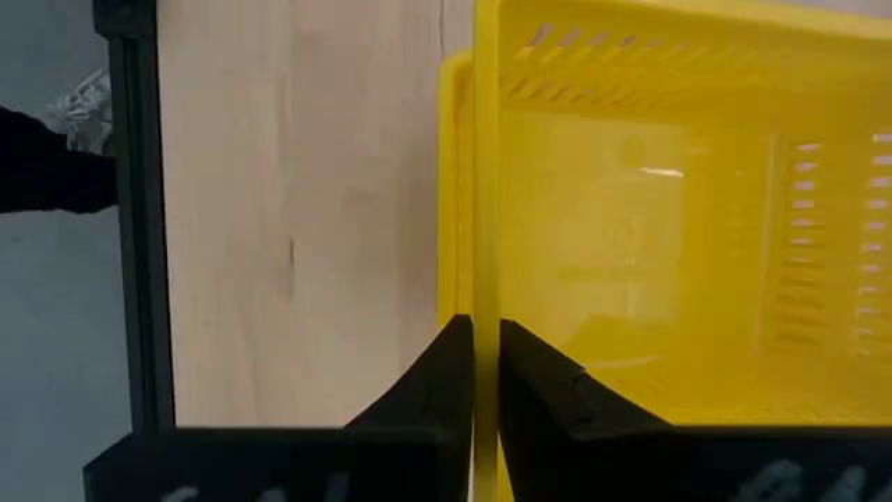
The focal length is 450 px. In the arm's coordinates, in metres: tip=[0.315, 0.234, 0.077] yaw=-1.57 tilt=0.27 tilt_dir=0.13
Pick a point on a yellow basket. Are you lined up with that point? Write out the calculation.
Yellow basket: at (664, 216)
Spot straight below the gripper: (475, 275)
Gap right in the picture ≈ 0.079 m
Gap up in the picture ≈ 0.027 m
Picture right, in the arm's axes = (cos(yaw), sin(yaw)) = (cos(-1.57), sin(-1.57)) = (0.001, -1.000)
Picture up, in the arm's axes = (-sin(yaw), cos(yaw)) = (1.000, 0.001)
Move = gap right * picture right + gap up * picture up = 0.079 * (0.001, -1.000) + 0.027 * (1.000, 0.001) = (0.027, -0.079) m
Goal = tip + move = (0.315, 0.234) + (0.027, -0.079) = (0.342, 0.155) m
Length of the move = sqrt(0.027^2 + (-0.079)^2) = 0.083 m
Lined up (within 0.02 m)? 0.083 >= 0.02, so no
